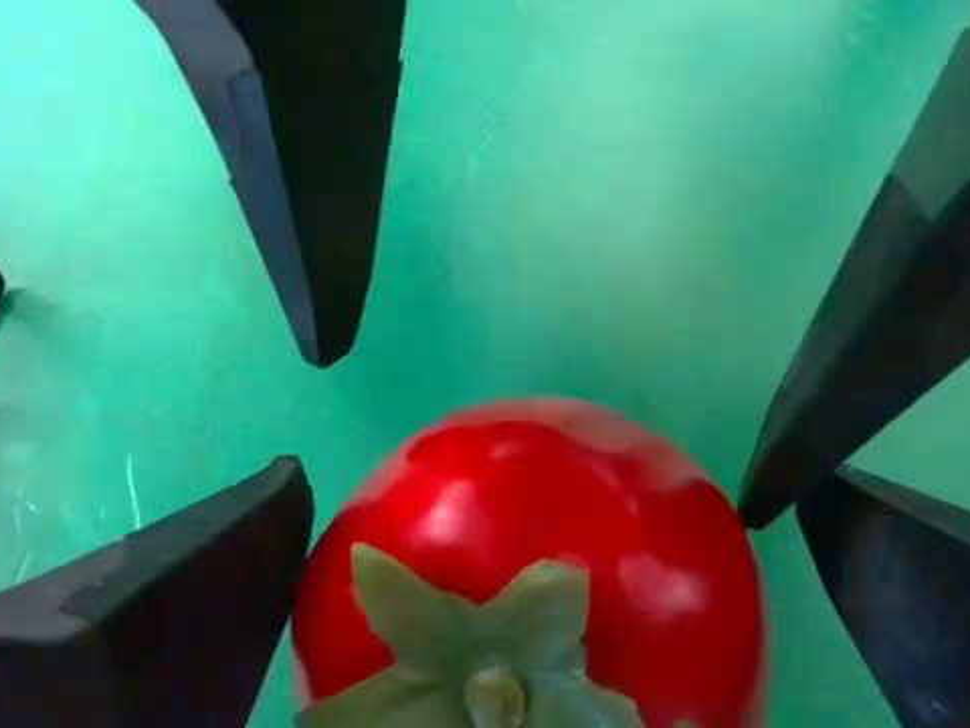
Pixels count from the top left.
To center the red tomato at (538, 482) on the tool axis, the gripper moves 0.005 m to the left and 0.015 m up.
